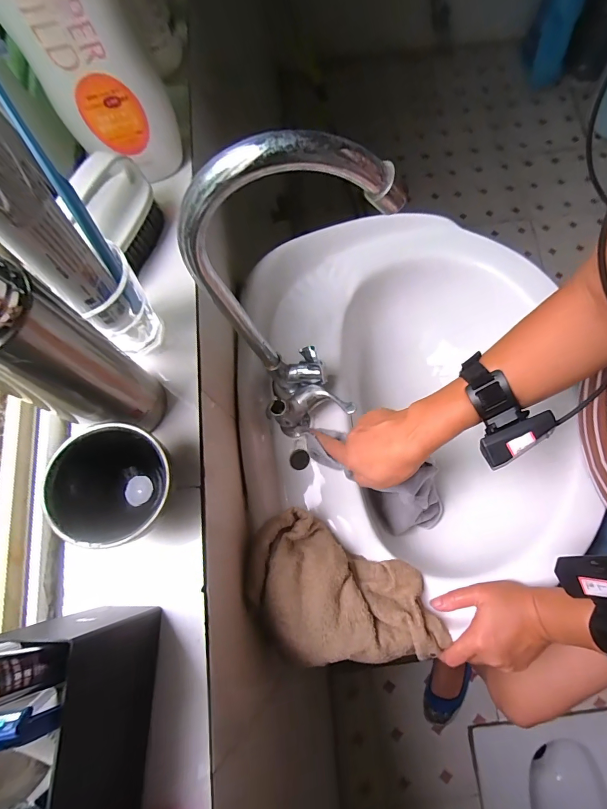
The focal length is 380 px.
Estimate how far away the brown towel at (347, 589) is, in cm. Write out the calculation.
Endpoints: (252, 539), (451, 643)
Physical size ~ 23.8 cm
Size in pixels = sqrt((451 - 252)**2 + (643 - 539)**2) = 225 px
Distance = focal length * physical size / size in pixels = 380 * 23.8 / 225 = 40.2 cm
